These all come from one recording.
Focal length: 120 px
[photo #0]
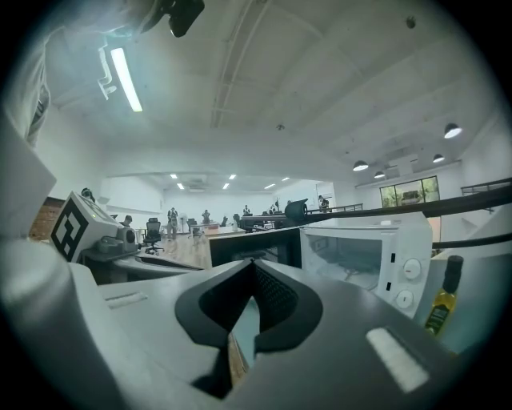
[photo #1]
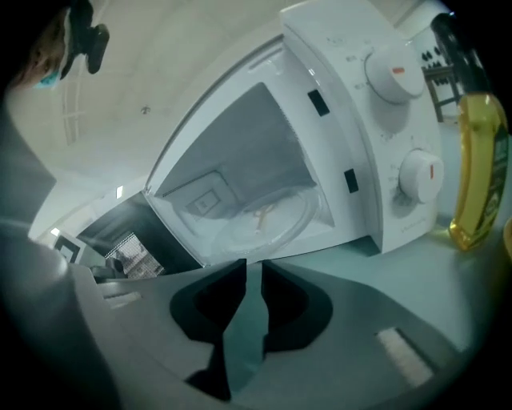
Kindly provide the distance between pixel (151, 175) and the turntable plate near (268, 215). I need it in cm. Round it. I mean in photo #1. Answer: 25
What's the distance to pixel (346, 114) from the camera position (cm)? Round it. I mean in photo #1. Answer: 7
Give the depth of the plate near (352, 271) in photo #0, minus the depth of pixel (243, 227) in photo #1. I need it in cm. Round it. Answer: 8
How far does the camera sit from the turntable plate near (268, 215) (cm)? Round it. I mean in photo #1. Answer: 26
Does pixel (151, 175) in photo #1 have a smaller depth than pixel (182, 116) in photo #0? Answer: yes
